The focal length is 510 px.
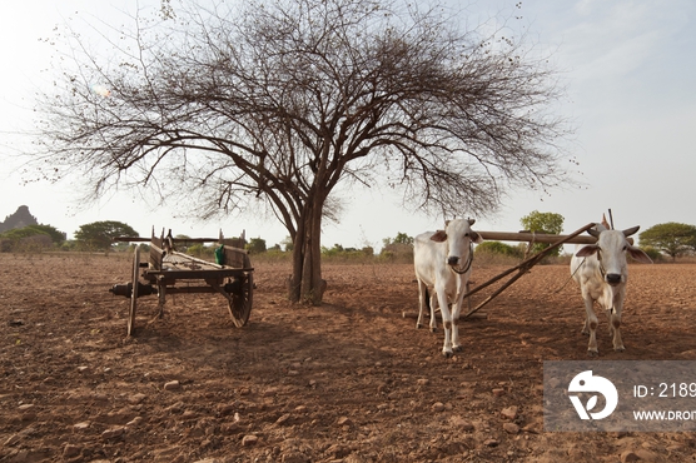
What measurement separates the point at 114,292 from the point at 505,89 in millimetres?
6732

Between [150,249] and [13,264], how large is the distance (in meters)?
13.0

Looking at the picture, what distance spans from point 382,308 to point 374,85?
4002mm

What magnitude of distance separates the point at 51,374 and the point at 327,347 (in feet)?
9.56

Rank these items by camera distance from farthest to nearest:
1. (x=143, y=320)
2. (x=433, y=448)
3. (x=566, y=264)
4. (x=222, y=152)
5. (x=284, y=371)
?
(x=566, y=264)
(x=222, y=152)
(x=143, y=320)
(x=284, y=371)
(x=433, y=448)

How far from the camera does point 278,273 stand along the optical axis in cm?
1809

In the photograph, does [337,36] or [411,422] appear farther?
[337,36]

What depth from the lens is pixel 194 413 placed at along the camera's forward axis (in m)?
3.99

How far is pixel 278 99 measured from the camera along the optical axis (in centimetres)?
865

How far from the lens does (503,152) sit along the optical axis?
8905 mm

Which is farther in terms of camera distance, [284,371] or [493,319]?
[493,319]

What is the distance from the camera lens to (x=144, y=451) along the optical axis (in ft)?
11.1

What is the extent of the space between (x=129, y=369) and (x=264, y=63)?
5.29 m

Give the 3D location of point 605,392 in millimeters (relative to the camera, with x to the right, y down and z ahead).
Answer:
(2215, 1380, 4453)

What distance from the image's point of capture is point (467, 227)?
6185mm

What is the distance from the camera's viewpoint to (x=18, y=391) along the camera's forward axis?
443cm

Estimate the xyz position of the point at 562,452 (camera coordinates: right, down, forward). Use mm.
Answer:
(1395, 1432, 3374)

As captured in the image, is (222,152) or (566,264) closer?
(222,152)

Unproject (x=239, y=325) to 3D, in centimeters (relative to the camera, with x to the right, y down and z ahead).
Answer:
(-159, 138, 753)

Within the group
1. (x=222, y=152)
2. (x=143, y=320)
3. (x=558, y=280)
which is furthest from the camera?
(x=558, y=280)

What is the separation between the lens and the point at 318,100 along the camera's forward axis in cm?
902

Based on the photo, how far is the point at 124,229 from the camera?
39.2 metres

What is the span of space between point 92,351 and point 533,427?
190 inches
